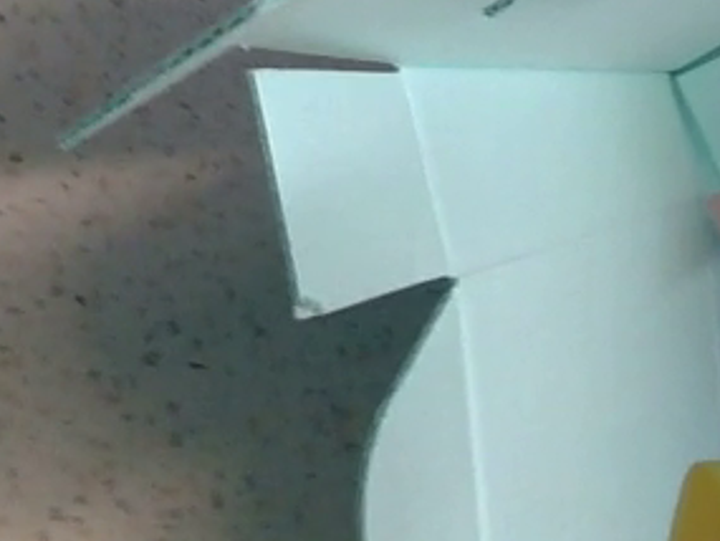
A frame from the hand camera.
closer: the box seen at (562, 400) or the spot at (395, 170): spot at (395, 170)
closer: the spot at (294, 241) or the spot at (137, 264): spot at (294, 241)
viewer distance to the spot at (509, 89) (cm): 20.1
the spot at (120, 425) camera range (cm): 21.3
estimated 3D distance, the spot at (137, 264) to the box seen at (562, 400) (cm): 9.8
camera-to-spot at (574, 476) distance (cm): 21.3
